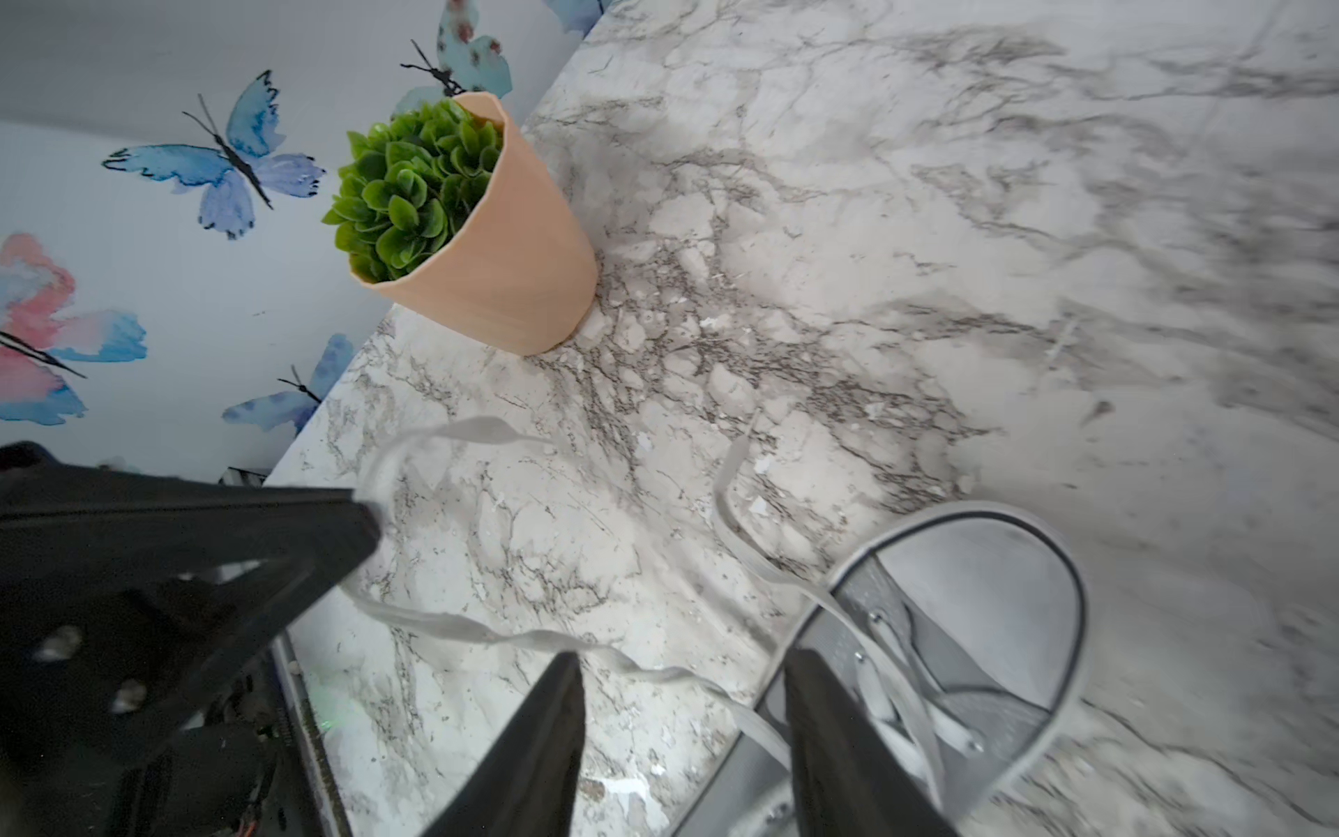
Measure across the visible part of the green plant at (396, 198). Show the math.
True size ~ 12.3 cm
Opposite edges: (355, 274), (451, 100)
Size in the image = sqrt((451 - 355)**2 + (274 - 100)**2) = 199 px
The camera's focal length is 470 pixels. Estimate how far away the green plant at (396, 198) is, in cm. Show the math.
Distance = focal length * true size / size in the image = 470 * 12.3 / 199 = 29.1 cm
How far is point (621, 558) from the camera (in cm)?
29.1
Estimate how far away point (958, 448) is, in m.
0.233
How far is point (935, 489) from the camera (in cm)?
23.2
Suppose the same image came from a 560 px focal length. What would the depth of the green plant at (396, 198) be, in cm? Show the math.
Distance = focal length * true size / size in the image = 560 * 12.3 / 199 = 34.6 cm
